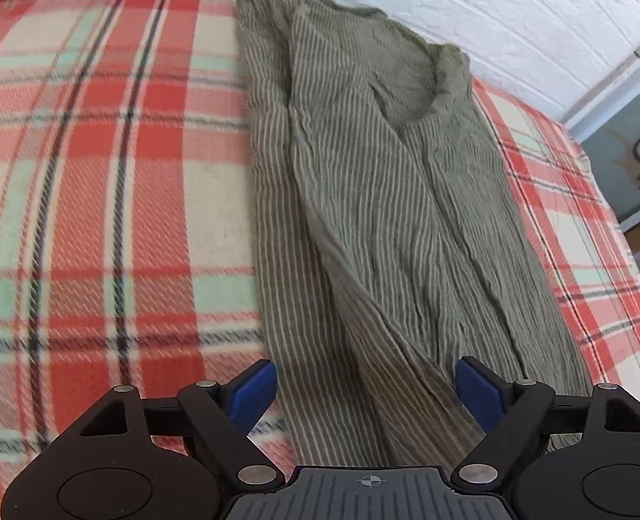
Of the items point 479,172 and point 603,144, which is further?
point 603,144

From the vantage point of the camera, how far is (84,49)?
24.1 centimetres

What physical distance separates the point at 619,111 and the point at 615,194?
48.3cm

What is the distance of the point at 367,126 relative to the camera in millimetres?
278

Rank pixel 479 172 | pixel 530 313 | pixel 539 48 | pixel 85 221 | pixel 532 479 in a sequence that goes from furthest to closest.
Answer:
1. pixel 539 48
2. pixel 479 172
3. pixel 530 313
4. pixel 85 221
5. pixel 532 479

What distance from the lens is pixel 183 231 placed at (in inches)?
8.42

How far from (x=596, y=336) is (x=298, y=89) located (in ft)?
1.293

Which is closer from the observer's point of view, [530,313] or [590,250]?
[530,313]

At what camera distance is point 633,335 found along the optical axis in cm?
37.2

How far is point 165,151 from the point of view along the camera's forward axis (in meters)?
0.233

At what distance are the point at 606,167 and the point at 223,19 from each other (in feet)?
3.405

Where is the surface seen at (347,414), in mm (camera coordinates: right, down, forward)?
(13, 82, 189)

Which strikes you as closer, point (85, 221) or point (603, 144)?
point (85, 221)

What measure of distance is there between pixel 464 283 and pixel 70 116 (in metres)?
0.314

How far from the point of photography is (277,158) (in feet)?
0.807

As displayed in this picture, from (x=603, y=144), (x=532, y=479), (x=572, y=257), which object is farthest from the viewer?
(x=603, y=144)

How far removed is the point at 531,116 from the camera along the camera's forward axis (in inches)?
20.69

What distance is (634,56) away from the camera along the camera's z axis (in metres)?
0.478

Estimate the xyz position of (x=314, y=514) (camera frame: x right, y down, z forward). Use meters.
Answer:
(-0.002, 0.040, 0.050)

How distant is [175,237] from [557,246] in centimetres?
40.0

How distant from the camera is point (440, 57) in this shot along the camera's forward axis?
38.9 cm

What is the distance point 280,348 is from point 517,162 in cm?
38.8

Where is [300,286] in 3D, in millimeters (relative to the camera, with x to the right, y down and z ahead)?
(-11, 15, 213)
